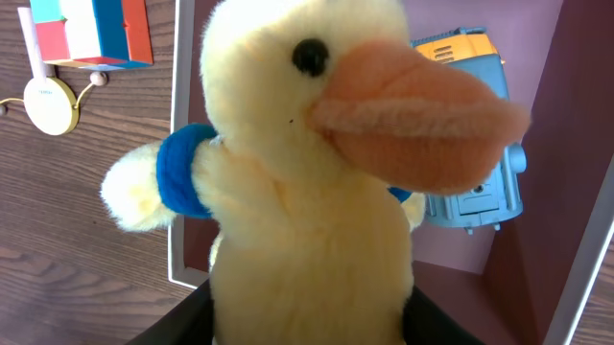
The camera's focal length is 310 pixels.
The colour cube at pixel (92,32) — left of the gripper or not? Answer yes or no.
yes
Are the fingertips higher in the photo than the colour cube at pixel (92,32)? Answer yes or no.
no
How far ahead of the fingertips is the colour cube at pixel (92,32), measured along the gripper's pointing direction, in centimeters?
14.6
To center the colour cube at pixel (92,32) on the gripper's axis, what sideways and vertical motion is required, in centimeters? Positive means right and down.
-13.8, -7.0
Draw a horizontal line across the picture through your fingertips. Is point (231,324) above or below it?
below
